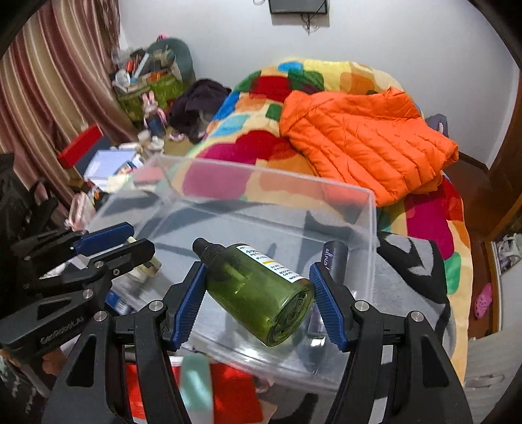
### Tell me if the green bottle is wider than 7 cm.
No

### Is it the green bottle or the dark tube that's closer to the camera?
green bottle

